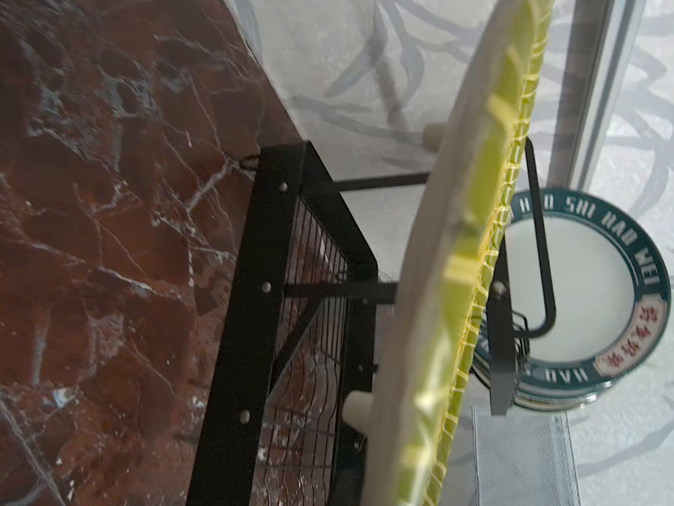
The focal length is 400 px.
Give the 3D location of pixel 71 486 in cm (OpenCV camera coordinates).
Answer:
(-15.0, 12.6, 24.0)

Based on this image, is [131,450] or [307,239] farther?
[307,239]

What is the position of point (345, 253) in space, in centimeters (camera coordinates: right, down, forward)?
(1.7, 0.2, 61.9)

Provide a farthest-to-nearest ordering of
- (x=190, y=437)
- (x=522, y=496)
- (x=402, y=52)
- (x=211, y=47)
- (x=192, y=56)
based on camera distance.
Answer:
(x=522, y=496), (x=402, y=52), (x=211, y=47), (x=192, y=56), (x=190, y=437)

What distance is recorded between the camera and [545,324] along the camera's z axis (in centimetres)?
25.4

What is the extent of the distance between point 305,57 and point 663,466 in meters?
0.935

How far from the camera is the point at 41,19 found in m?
0.250

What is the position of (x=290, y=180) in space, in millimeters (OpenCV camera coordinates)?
(-41, -62, 381)

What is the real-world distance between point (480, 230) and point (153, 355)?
0.291 metres

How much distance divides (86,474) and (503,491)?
0.774 metres

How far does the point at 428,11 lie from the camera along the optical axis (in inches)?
17.19

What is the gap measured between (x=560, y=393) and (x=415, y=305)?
1.132ft

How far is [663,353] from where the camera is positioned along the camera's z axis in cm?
78.3

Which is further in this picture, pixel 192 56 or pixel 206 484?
pixel 192 56

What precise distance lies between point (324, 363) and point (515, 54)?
0.544 m

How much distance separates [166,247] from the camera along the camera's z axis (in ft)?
1.052

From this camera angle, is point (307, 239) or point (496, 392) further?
point (307, 239)

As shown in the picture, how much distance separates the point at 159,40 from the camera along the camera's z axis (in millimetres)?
333

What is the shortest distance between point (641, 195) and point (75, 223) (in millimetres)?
772

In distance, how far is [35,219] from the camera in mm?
237

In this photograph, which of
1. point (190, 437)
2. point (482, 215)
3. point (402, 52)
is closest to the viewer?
point (482, 215)

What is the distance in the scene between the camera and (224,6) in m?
0.418

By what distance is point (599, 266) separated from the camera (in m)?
0.379
